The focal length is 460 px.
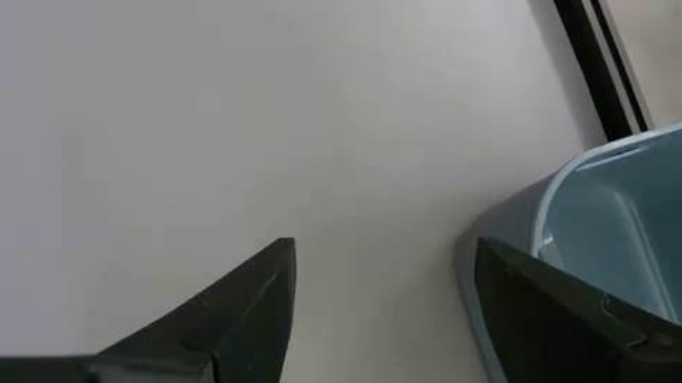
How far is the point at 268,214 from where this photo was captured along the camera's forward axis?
0.20 metres

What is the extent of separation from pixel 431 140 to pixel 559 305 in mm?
159

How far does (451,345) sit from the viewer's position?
20.9 centimetres

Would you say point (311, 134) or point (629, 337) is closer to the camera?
point (629, 337)

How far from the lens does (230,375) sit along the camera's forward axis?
62 millimetres

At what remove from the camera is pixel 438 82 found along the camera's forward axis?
0.23 meters

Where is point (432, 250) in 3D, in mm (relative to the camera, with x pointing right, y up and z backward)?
(43, -28, -215)

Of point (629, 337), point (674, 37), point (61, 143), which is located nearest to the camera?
point (629, 337)

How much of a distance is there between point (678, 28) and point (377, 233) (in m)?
0.26

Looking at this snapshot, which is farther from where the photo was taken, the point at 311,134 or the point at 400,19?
the point at 400,19

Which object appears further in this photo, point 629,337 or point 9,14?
point 9,14

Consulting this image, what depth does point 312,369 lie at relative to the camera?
19.0 cm

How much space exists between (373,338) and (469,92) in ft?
0.44

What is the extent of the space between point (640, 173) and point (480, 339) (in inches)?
4.42

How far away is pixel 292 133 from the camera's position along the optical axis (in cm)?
20.6

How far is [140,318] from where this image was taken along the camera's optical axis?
17.5 cm

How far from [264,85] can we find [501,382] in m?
0.17

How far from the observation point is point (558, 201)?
231mm

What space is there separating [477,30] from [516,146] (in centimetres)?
6.8

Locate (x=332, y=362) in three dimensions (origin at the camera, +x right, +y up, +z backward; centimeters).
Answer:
(-0.3, -7.1, -19.2)

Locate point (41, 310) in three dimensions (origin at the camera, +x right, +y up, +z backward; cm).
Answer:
(-10.7, -4.2, -16.6)

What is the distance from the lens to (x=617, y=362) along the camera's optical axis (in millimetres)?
60

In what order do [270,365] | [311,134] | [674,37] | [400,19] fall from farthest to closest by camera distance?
[674,37] → [400,19] → [311,134] → [270,365]
